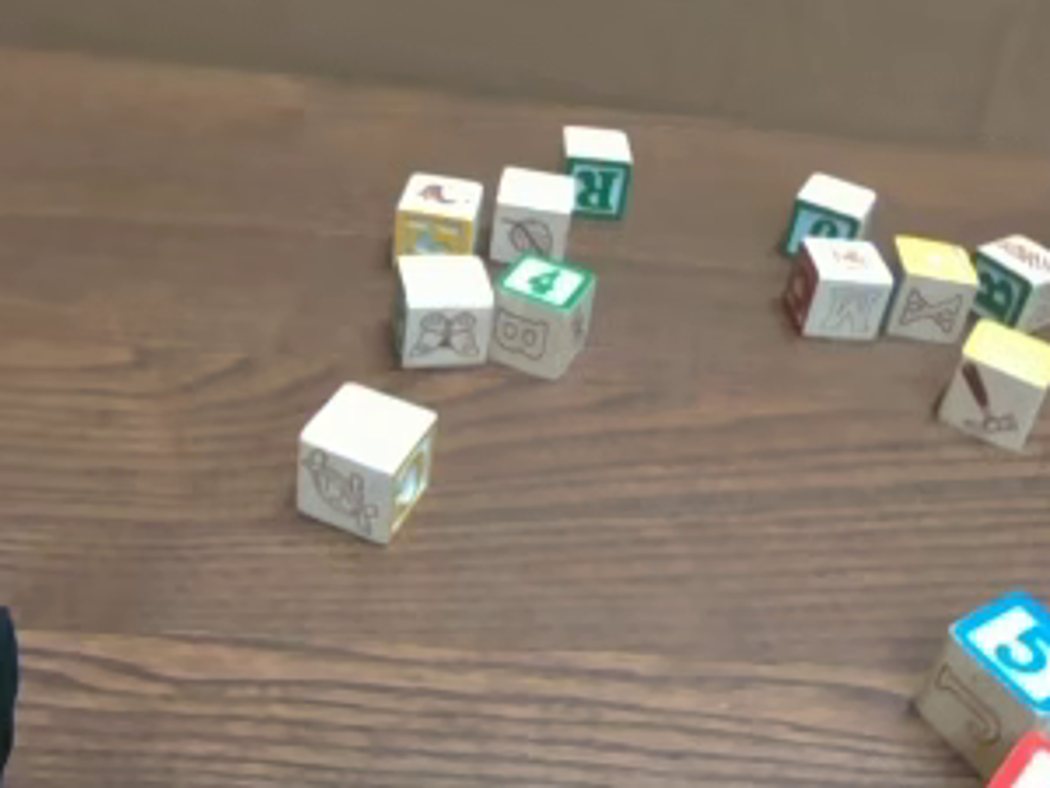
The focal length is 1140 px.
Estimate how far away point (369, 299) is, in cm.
43.8
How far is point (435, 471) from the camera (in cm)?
35.8
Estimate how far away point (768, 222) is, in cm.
53.4
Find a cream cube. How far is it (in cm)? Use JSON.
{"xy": [1006, 372], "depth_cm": 39.7}
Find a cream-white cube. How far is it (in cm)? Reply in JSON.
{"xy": [369, 436], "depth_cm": 32.2}
